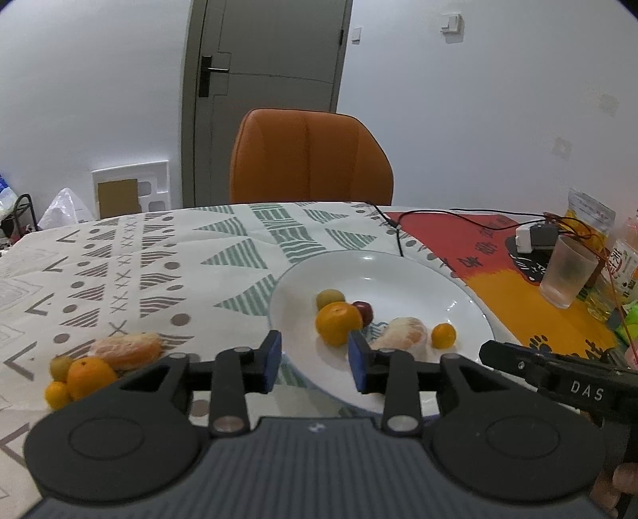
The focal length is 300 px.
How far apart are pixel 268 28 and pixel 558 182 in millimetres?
1494

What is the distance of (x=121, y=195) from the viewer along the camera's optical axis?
129.9 centimetres

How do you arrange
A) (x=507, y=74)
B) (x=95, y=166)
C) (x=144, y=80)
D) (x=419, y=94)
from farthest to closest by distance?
(x=95, y=166) → (x=144, y=80) → (x=419, y=94) → (x=507, y=74)

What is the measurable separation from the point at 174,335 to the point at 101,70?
158.6 cm

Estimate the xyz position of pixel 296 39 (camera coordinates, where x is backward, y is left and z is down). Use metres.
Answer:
(-1.268, 0.108, -1.235)

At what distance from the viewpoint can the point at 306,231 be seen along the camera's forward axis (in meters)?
0.419

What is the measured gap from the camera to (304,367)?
0.197 m

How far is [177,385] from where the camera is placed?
0.242 ft

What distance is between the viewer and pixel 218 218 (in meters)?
0.428

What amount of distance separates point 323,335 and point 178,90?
1.526 meters

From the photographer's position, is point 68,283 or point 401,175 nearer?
point 68,283

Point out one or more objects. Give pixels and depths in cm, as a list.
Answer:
- peeled mandarin (127,350): 18.9 cm
- white plate (399,272): 31.5 cm
- dark red fruit (364,311): 26.0 cm
- frosted cup (566,272): 33.6 cm
- white adapter (530,238): 48.5 cm
- small orange (444,335): 24.7 cm

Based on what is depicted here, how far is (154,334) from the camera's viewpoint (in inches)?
8.57

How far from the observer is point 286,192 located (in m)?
0.730

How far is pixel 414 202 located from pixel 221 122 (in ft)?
3.467

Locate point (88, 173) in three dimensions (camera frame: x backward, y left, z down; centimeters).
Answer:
(-119.4, 123.1, -50.4)

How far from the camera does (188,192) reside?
1514 mm

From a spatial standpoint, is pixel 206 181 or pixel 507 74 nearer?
pixel 507 74
